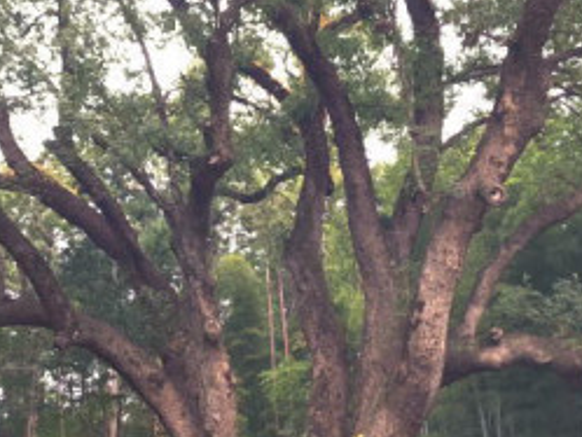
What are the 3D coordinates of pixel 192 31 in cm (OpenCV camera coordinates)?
(-169, -322, 1479)

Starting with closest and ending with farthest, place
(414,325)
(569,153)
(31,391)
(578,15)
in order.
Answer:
(414,325)
(578,15)
(569,153)
(31,391)

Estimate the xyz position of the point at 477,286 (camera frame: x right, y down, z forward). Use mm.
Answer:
(3228, 1164, 16011)

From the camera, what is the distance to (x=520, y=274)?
2063 centimetres

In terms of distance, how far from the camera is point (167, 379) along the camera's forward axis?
1527 centimetres

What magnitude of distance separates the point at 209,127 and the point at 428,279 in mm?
4421

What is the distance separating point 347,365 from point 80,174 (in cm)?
591

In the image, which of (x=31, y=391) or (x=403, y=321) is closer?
(x=403, y=321)

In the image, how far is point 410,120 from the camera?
1643 cm

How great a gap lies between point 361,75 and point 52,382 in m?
12.6

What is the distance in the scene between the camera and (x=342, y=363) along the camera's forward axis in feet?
52.7

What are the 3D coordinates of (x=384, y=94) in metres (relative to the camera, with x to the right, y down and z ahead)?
(1.76, -2.39, 17.02)

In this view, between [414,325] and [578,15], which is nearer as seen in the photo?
[414,325]

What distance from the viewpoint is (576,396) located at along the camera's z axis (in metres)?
19.4

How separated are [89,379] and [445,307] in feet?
42.1

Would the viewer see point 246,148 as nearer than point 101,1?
No

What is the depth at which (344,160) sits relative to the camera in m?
16.7

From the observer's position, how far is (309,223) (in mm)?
17192

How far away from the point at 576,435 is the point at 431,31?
30.7ft

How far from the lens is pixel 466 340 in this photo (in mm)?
15407

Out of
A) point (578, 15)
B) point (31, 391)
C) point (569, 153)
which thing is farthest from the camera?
point (31, 391)

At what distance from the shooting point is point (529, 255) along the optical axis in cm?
2024

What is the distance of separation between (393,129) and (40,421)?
13556 mm
